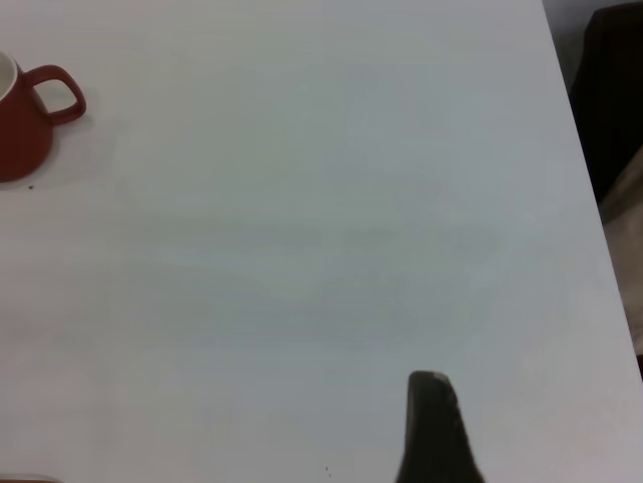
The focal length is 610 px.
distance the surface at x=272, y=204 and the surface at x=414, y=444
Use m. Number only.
0.460

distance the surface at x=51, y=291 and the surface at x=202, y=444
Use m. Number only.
0.177

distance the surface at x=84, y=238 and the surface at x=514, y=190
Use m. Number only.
0.385

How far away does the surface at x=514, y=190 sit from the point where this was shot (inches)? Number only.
22.4

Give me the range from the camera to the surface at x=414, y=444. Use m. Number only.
0.097

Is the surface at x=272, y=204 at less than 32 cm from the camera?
No

